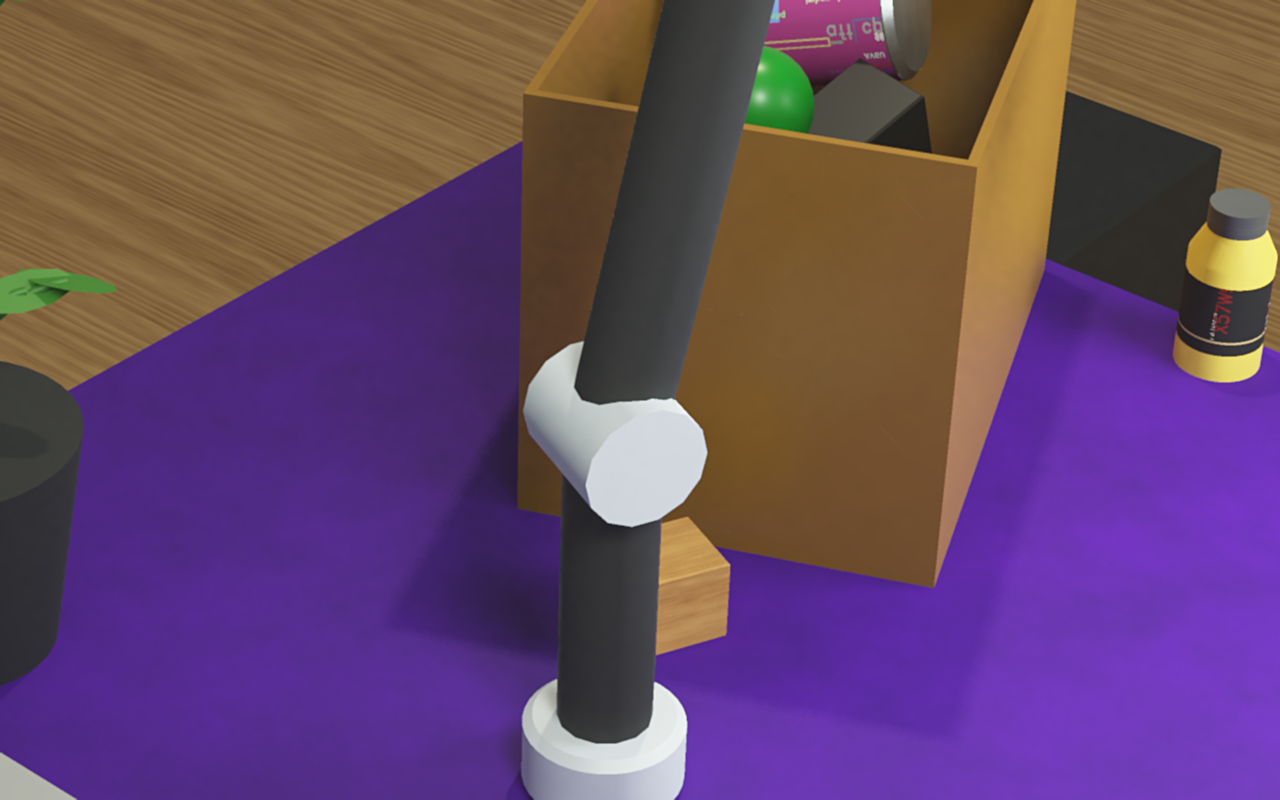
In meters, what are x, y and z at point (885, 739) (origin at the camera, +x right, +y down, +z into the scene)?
(0.105, 0.146, 1.363)

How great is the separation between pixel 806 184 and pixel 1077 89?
2.48 metres

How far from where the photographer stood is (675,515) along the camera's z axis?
147.4 centimetres

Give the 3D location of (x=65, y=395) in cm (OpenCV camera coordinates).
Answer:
(-24.8, -0.2, 137.1)

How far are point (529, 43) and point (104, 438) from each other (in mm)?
2355

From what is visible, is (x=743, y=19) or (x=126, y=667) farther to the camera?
(x=126, y=667)

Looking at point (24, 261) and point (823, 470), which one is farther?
point (24, 261)

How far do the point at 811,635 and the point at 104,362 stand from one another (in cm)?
190.4

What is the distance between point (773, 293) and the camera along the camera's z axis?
54.94 inches

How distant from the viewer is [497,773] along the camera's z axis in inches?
52.57

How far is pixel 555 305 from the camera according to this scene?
143.1cm

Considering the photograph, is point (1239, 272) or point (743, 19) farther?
point (1239, 272)

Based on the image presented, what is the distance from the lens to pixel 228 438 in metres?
1.54

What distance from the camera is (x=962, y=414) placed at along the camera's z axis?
1444 mm

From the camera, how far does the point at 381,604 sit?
1.43 m

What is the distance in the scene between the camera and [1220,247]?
5.174 feet

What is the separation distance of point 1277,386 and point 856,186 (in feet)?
1.16

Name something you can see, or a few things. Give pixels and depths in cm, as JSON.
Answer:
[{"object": "bottle", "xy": [1227, 289], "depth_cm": 158.1}]
